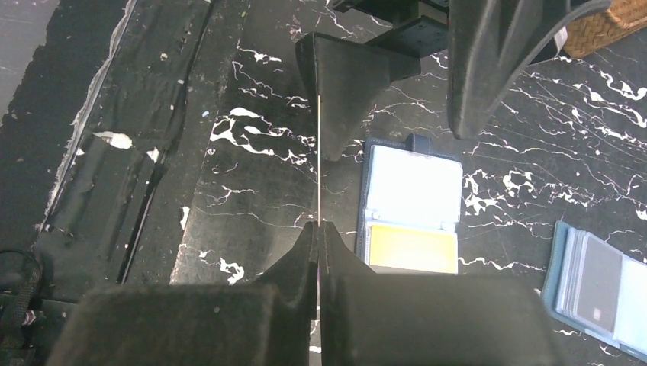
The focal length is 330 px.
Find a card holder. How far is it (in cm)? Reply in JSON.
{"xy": [412, 177], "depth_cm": 32.0}
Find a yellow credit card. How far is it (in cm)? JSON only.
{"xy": [403, 248], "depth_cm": 30.4}
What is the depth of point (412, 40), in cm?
21.8
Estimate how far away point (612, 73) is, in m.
0.448
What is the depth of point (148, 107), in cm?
29.3
